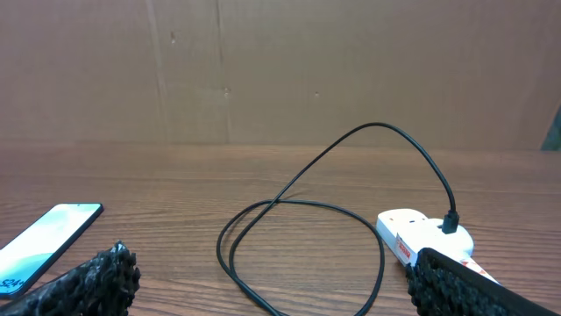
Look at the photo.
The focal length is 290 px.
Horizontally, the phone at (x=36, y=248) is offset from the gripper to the left.
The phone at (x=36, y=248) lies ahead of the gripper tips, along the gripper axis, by 19.4 cm.
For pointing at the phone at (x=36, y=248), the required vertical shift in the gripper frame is down.
